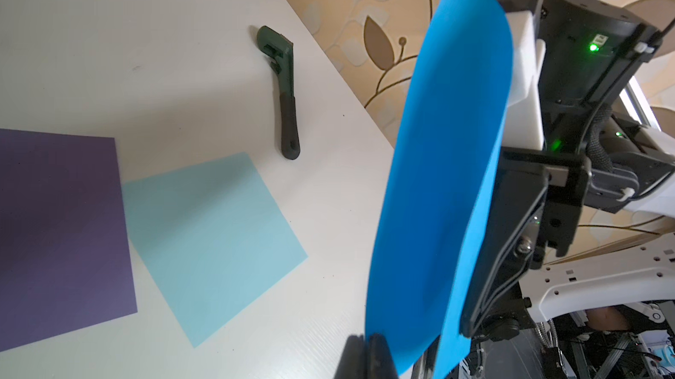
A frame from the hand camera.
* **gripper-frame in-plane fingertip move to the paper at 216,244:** 0.148 metres to the left, 0.087 metres down
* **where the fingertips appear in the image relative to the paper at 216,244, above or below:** below
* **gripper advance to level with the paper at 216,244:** 0.165 metres
